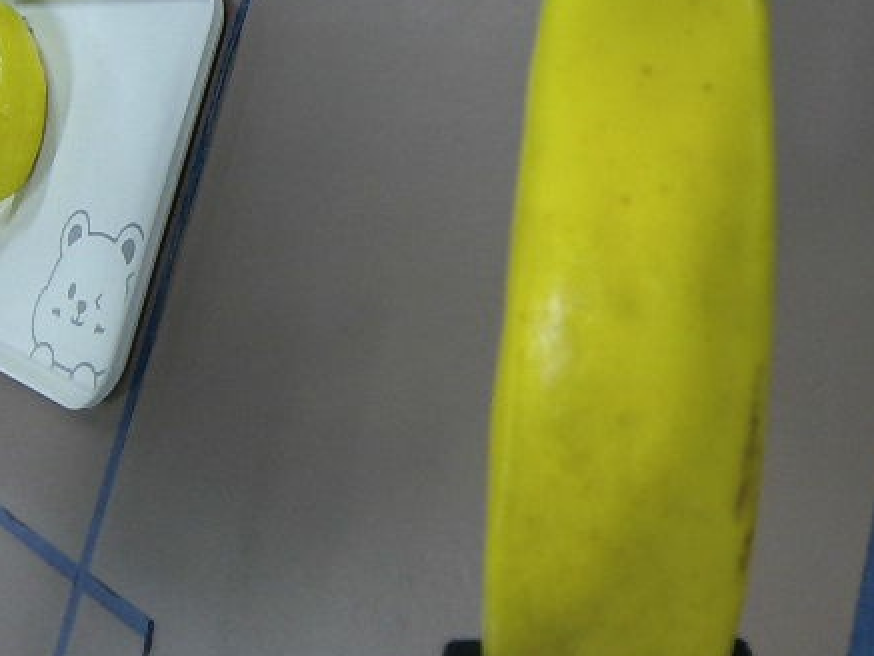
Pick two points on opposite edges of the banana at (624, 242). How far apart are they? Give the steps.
Physical span ~ 3.2 cm
Opposite edges: (512, 233), (773, 254)
Apparent span = sqrt((773 - 512)**2 + (254 - 233)**2) = 262 px
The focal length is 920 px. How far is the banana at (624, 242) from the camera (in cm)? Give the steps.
Depth = focal length * physical span / apparent span = 920 * 3.2 / 262 = 11.2 cm
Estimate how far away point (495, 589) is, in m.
0.11
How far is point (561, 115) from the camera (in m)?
0.11
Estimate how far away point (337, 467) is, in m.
0.41
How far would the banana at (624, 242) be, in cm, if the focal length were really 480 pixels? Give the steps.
Depth = focal length * physical span / apparent span = 480 * 3.2 / 262 = 5.9 cm
